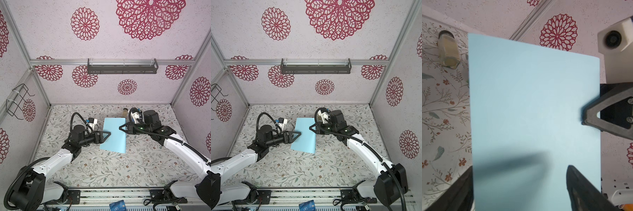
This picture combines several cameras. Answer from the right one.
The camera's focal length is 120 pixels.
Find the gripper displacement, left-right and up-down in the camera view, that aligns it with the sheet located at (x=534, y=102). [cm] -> right by 1.1 / up by 4.6
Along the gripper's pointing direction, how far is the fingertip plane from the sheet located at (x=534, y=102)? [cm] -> 2.6
